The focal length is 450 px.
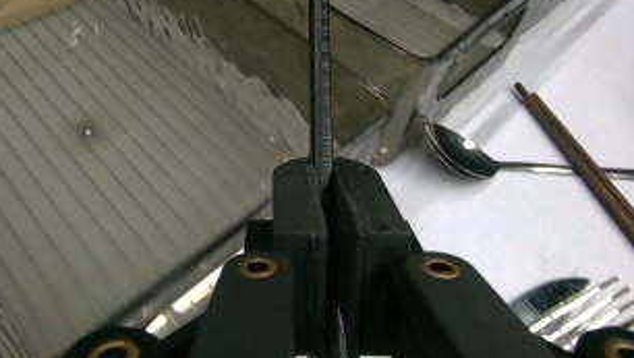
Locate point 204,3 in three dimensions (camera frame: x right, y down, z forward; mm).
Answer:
(-58, -91, 226)

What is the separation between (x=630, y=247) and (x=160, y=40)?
29.6cm

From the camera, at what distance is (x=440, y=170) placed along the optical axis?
25.7 cm

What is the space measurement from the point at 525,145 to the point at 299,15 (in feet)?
0.519

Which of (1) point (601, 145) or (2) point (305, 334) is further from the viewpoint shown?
(1) point (601, 145)

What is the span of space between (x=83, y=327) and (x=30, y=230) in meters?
0.056

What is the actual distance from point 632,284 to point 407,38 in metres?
0.199

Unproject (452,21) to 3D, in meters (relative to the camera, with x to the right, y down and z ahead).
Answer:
(0.100, -0.117, 0.338)

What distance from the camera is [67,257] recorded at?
0.195 metres

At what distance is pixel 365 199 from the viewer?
0.087 m

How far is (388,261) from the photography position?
78mm

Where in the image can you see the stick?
(320, 44)

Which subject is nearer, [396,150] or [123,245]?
[123,245]

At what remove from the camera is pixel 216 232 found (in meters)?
0.212

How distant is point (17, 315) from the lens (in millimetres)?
178

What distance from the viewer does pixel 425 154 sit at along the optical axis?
26.2 centimetres

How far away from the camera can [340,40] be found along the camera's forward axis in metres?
0.209
